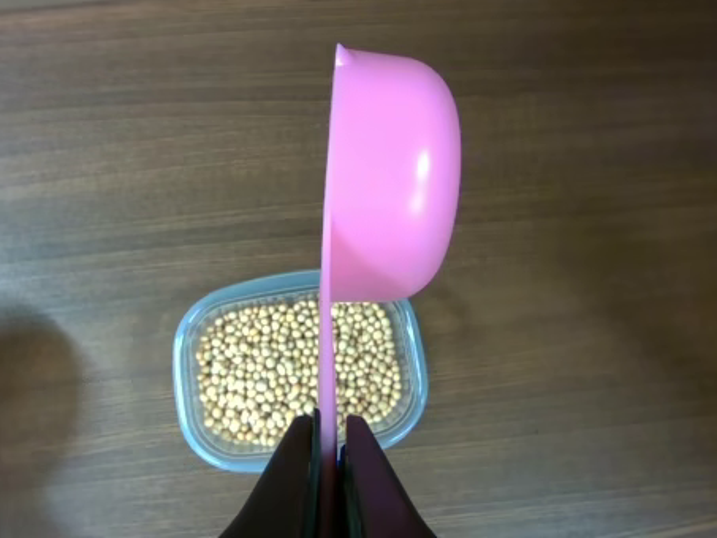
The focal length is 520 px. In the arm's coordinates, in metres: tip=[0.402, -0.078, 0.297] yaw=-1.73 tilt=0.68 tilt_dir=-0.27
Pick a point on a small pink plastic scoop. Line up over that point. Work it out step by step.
Small pink plastic scoop: pixel (393, 124)
Going straight down, the gripper lands at: (300, 396)
Gap right in the picture ≈ 0.014 m
Gap up in the picture ≈ 0.065 m
Picture right, in the arm's axes = (cos(yaw), sin(yaw)) = (cos(-1.73), sin(-1.73)) = (-0.159, -0.987)
Picture up, in the arm's axes = (-sin(yaw), cos(yaw)) = (0.987, -0.159)
Move = gap right × picture right + gap up × picture up = 0.014 × (-0.159, -0.987) + 0.065 × (0.987, -0.159) = (0.062, -0.024) m
Target = tip + move = (0.402, -0.078) + (0.062, -0.024) = (0.464, -0.102) m
Length of the move = √(0.062² + (-0.024)²) = 0.066 m
Already lined up (within 0.02 m)? 0.066 ≥ 0.02, so no
